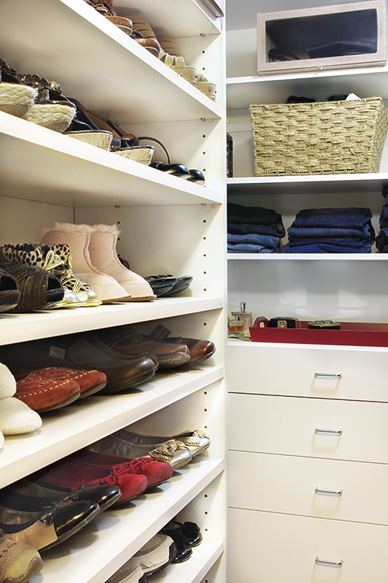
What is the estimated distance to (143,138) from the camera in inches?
61.7

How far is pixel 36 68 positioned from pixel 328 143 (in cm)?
112

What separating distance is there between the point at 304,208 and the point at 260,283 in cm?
37

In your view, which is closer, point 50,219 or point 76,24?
point 76,24

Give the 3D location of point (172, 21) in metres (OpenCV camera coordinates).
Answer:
(-0.06, -0.76, 1.60)

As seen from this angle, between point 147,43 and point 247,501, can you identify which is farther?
point 247,501

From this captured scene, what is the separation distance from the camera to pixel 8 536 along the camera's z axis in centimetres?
85

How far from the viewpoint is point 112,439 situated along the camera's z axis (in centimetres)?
144

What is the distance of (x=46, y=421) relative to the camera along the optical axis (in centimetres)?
99

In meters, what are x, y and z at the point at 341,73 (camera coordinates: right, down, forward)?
(0.50, -0.74, 1.96)

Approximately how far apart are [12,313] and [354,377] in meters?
1.27

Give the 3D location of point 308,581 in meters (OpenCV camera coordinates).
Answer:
(0.37, 0.95, 1.87)

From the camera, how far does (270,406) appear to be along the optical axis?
1.91 metres

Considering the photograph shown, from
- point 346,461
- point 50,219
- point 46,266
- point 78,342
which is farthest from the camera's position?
point 346,461

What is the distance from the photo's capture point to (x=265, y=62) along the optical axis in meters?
2.00

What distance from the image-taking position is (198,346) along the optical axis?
1.55m

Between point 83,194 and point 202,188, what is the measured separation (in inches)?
12.8

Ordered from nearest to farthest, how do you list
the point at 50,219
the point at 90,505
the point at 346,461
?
1. the point at 90,505
2. the point at 50,219
3. the point at 346,461

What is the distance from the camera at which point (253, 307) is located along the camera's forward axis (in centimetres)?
247

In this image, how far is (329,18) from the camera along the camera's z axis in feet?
6.44

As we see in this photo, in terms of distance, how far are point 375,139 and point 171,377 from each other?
3.75 ft

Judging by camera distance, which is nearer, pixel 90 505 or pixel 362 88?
pixel 90 505

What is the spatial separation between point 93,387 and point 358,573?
1.30 meters
